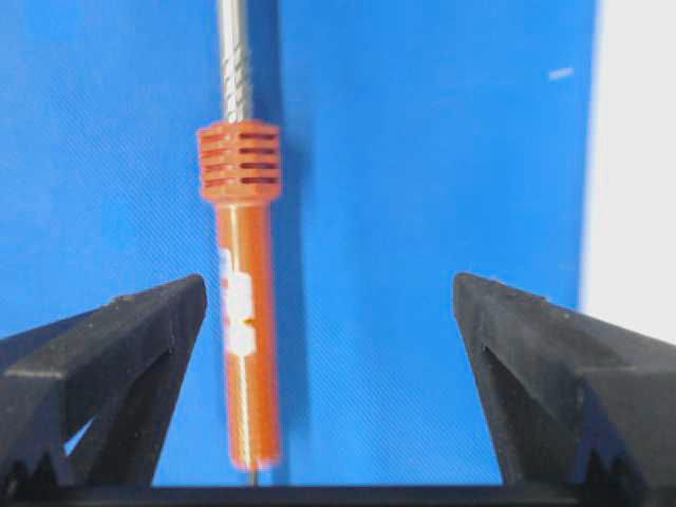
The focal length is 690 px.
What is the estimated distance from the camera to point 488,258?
224 millimetres

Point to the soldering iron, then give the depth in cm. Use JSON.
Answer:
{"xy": [244, 317], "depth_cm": 20.6}

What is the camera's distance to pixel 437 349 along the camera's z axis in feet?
0.743

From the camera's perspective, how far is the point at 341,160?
21.9cm

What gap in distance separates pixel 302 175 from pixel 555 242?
85 mm

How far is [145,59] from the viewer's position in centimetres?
21.2

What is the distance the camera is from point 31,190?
21.5cm

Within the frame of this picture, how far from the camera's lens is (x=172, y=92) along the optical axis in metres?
0.213

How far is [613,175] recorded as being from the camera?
224mm

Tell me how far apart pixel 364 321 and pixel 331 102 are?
7.1 cm

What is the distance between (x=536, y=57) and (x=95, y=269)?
0.156 meters

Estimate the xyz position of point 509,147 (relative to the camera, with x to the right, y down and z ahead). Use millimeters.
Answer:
(57, -37, 221)

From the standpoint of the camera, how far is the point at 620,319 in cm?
22.8

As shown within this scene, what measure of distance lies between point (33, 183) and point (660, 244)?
20.3 cm

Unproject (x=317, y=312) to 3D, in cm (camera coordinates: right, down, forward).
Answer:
(-0.5, 1.6, 22.3)
